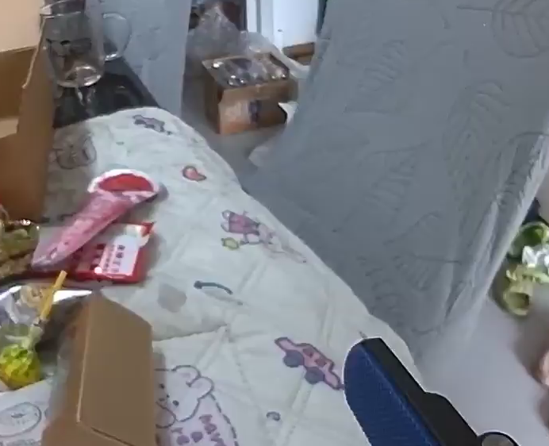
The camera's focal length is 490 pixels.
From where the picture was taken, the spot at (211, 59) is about 190.6 cm away.
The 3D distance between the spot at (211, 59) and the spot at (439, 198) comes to 154.3 cm.
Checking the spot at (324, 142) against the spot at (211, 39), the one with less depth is the spot at (324, 142).
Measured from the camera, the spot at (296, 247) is 43.0 cm away.
